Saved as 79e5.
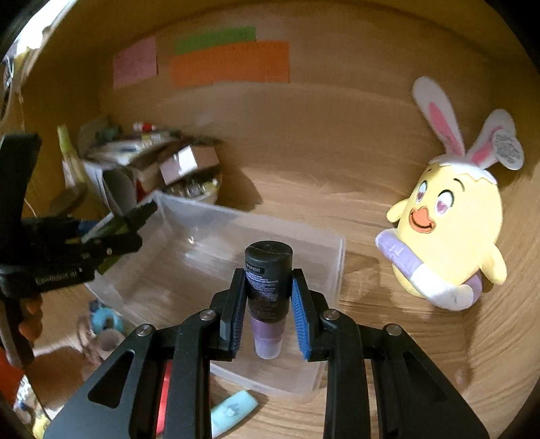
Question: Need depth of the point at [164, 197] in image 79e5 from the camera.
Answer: 26.2 centimeters

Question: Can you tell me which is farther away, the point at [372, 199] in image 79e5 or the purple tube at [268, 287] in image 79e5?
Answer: the point at [372, 199] in image 79e5

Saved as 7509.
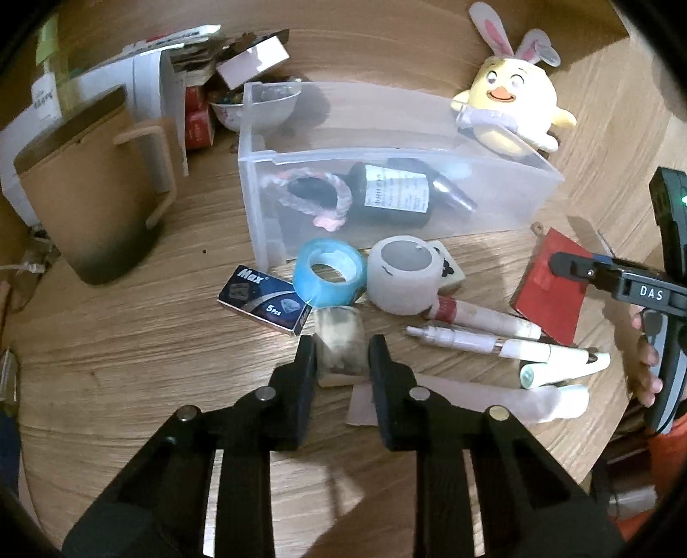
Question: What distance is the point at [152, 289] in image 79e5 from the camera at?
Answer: 23.4 centimeters

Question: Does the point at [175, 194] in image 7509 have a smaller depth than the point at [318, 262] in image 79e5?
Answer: yes

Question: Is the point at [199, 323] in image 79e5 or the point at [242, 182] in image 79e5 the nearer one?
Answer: the point at [199, 323] in image 79e5

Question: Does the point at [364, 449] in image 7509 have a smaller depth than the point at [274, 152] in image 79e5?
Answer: yes

